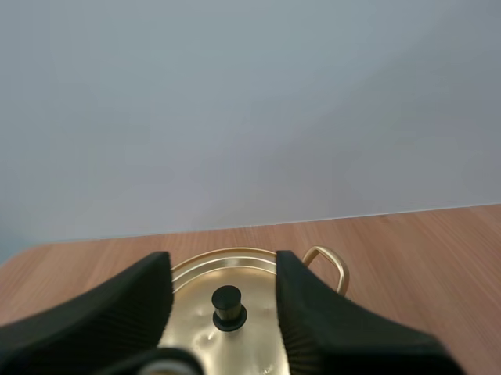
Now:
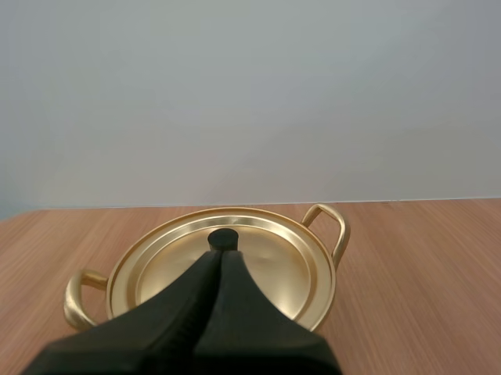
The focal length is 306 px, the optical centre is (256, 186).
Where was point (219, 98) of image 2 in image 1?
[212, 130]
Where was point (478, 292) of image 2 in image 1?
[477, 315]
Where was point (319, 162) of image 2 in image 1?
[316, 182]
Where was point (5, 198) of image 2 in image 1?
[8, 236]
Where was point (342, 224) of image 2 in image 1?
[340, 269]
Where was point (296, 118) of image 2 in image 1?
[290, 143]
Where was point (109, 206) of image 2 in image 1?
[112, 237]
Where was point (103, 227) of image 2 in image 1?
[107, 261]
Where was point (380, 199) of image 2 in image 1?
[378, 213]
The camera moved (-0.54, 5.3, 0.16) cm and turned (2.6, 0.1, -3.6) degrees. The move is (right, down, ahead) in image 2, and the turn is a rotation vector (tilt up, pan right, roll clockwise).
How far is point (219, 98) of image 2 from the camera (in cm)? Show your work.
Same point in image 1: (212, 130)
Lens distortion: small
Without the rotation = (212, 130) rotated by (-2.6, -0.1, 3.6) degrees = (215, 142)
Disparity in y = 142 - 98 = 44 px
Pixels from centre = 142 - 186 = -44 px
Depth = (focal length · move down - pixels from centre · move ahead) / disparity = (306 · 5.3 - (-44) · 0.16) / 44 = (1621.8 - (-7.04)) / 44 = 1628.84 / 44 = 37.0 cm
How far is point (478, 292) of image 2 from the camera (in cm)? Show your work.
Same point in image 1: (477, 315)
Lens distortion: small
Without the rotation = (477, 315) rotated by (-2.6, -0.1, 3.6) degrees = (472, 346)
Disparity in y = 346 - 292 = 54 px
Pixels from centre = 346 - 186 = 160 px
Depth = (focal length · move down - pixels from centre · move ahead) / disparity = (306 · 5.3 - 160 · 0.16) / 54 = (1621.8 - 25.6) / 54 = 1596.2 / 54 = 29.6 cm
